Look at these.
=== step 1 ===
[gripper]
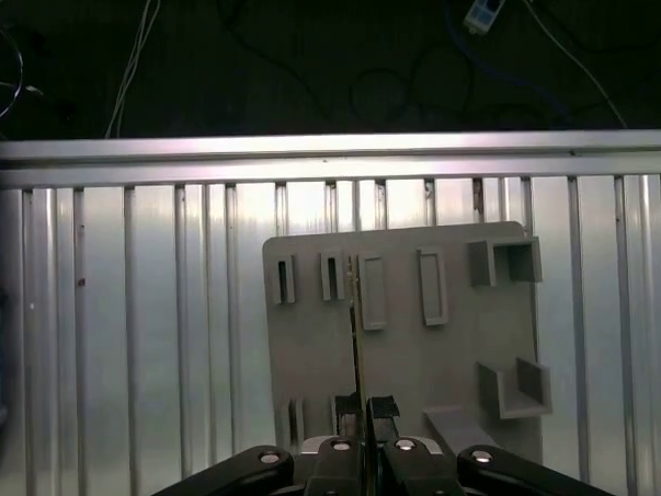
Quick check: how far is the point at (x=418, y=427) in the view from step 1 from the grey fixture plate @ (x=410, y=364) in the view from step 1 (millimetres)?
50mm
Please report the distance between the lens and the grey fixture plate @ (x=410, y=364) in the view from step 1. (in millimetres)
337mm
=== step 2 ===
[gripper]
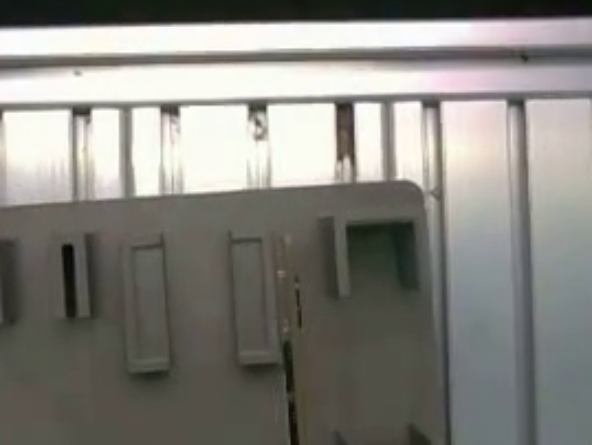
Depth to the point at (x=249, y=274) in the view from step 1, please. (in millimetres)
346mm
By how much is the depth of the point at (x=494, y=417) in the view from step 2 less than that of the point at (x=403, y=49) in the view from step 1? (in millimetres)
824mm
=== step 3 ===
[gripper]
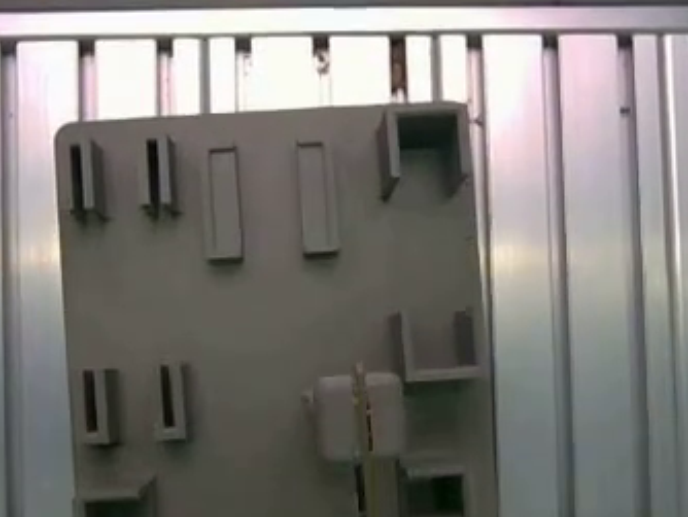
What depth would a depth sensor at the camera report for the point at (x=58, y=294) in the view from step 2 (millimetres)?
361mm
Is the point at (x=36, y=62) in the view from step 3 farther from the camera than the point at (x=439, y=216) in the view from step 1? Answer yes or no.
yes
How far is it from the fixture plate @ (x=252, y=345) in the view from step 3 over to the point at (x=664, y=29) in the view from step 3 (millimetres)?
272mm
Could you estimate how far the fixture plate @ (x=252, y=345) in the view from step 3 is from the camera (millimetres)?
403mm
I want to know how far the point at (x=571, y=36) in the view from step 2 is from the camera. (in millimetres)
410mm
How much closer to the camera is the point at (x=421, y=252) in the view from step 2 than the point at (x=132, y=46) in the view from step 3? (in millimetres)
73mm
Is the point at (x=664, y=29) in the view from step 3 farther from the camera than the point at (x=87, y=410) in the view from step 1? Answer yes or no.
yes
